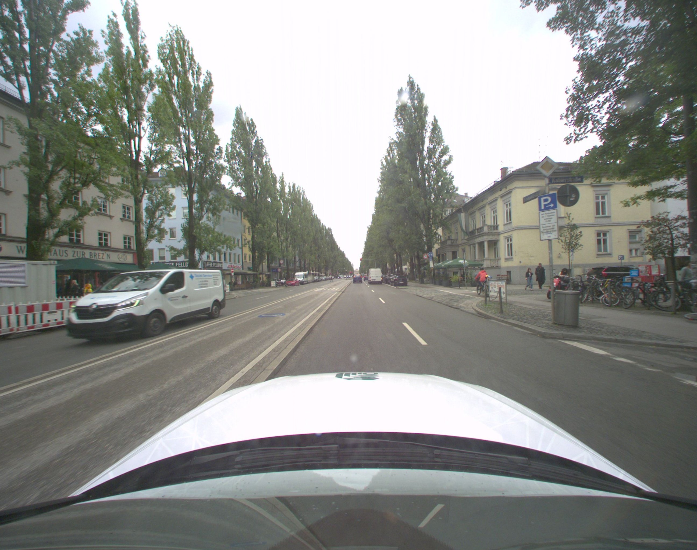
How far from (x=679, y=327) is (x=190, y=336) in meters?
11.7

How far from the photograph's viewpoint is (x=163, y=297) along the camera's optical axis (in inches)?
303

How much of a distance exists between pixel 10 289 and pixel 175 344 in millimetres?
7852

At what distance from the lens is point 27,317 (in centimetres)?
875

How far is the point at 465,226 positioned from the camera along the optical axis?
31384 mm

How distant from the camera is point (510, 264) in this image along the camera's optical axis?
2748 cm

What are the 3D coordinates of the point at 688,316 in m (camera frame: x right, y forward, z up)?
(8.58, 6.68, -1.09)

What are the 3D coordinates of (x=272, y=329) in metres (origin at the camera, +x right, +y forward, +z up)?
(-2.19, 7.07, -1.49)

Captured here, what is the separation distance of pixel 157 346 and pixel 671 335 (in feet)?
36.3

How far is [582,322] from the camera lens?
698 centimetres

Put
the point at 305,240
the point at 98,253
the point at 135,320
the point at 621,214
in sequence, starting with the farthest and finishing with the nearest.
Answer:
1. the point at 305,240
2. the point at 621,214
3. the point at 98,253
4. the point at 135,320

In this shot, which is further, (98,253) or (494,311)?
(98,253)

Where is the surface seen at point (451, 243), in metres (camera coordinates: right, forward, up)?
(15.52, 41.39, 4.68)

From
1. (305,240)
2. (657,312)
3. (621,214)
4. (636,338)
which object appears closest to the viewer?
(636,338)

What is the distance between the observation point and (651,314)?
766cm

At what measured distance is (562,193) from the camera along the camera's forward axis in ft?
22.8

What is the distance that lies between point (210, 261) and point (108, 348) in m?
37.2

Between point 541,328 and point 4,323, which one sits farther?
point 4,323

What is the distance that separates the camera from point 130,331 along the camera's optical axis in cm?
704

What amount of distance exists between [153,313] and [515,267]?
29.3 m

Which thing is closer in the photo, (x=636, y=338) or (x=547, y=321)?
(x=636, y=338)

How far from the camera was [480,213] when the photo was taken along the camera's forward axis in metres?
33.8

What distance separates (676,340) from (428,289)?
1700 cm
